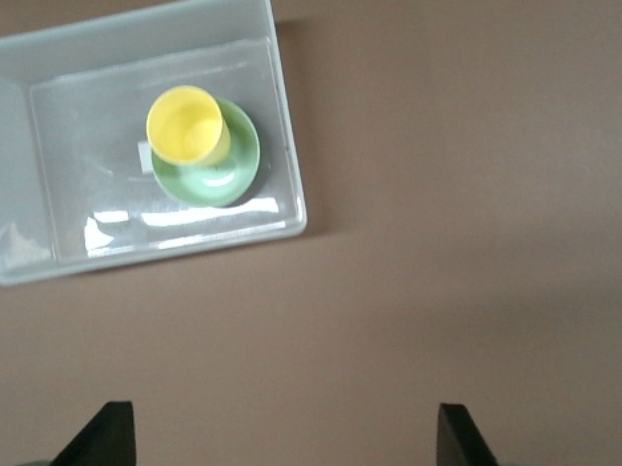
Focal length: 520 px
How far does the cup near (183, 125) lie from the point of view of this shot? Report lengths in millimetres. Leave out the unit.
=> 524
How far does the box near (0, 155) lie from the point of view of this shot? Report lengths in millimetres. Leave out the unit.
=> 554
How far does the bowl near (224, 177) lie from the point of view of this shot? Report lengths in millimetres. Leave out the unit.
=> 595
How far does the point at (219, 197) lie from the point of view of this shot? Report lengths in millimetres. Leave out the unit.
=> 595
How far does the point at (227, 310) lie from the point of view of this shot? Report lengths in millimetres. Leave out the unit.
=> 598
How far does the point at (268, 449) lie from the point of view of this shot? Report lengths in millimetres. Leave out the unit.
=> 595
